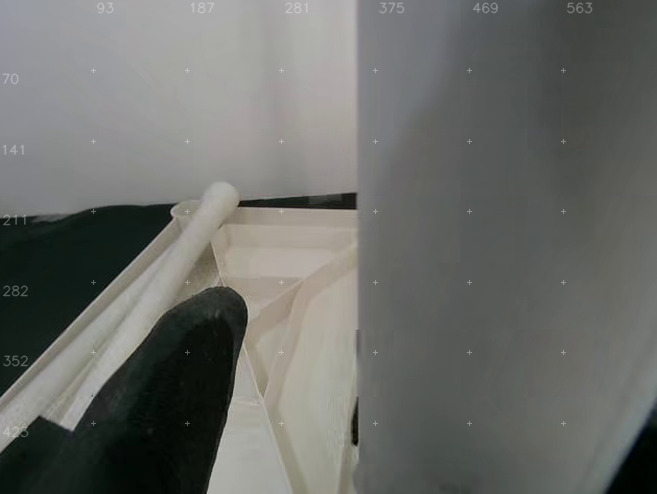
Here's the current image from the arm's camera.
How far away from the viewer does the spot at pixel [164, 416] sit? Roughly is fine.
about 7 cm
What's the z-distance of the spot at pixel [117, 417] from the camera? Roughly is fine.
about 6 cm
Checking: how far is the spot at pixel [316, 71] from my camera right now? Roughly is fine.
about 56 cm
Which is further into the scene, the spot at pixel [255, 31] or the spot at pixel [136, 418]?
the spot at pixel [255, 31]
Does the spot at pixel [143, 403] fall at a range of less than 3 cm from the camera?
no
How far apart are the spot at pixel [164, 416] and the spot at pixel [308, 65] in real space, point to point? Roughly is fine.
about 55 cm
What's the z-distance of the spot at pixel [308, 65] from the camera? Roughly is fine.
about 56 cm
